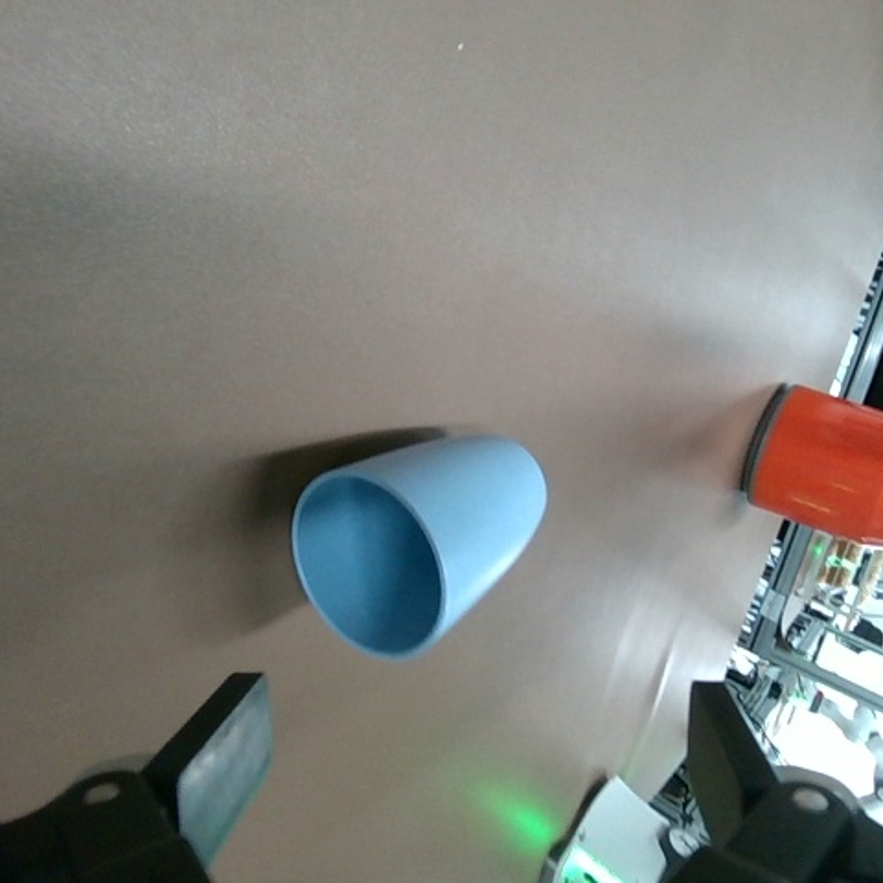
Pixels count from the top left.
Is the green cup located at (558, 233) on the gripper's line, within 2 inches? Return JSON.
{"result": null}
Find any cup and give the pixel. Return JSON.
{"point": [418, 567]}
